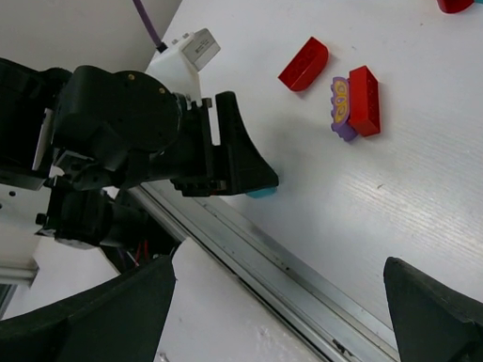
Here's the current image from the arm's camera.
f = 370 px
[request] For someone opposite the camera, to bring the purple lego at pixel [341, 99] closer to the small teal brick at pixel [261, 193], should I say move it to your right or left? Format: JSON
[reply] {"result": "right"}
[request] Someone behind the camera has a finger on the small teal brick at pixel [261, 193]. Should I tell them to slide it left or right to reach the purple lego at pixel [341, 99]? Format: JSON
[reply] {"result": "right"}
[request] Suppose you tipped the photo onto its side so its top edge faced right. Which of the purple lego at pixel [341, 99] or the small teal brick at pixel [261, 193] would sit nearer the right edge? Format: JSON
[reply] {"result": "the purple lego"}
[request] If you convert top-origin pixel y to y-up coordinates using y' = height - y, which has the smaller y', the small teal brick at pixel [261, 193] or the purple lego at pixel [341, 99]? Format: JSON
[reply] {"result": "the small teal brick"}
